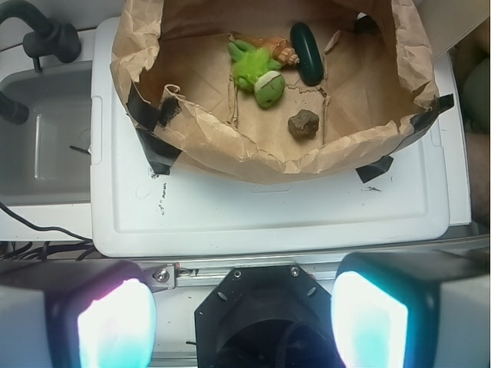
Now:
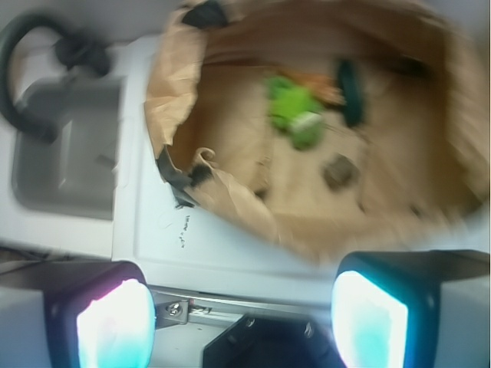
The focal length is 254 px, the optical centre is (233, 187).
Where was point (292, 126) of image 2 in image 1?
[254, 85]
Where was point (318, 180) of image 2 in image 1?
[285, 135]
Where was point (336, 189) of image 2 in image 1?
[302, 142]
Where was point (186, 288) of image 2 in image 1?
[171, 254]
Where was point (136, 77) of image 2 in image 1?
[103, 58]
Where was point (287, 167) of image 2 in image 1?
[255, 126]
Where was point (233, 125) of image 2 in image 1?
[200, 91]
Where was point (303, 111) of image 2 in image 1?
[264, 70]
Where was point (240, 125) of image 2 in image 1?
[207, 91]
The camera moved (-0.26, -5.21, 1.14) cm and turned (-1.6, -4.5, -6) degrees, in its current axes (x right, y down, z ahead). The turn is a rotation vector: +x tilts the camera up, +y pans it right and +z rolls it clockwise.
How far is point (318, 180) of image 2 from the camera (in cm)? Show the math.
Same point in image 1: (285, 135)
Lens distortion: small
Without the rotation = (285, 135) rotated by (1.6, 4.5, 6) degrees = (312, 133)
Disparity in y = 133 - 180 = -47 px
Pixels from centre = 133 - 187 = -54 px
Depth = (focal length * move down - pixels from centre * move ahead) / disparity = (254 * (-5.21) - (-54) * 1.14) / (-47) = (-1323.34 - (-61.56)) / (-47) = -1261.78 / (-47) = 26.8 cm
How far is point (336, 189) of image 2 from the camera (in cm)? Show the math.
Same point in image 1: (302, 142)
Lens distortion: small
Without the rotation = (302, 142) rotated by (1.6, 4.5, 6) degrees = (329, 142)
Disparity in y = 142 - 189 = -47 px
Pixels from centre = 142 - 187 = -45 px
Depth = (focal length * move down - pixels from centre * move ahead) / disparity = (254 * (-5.21) - (-45) * 1.14) / (-47) = (-1323.34 - (-51.3)) / (-47) = -1272.04 / (-47) = 27.1 cm
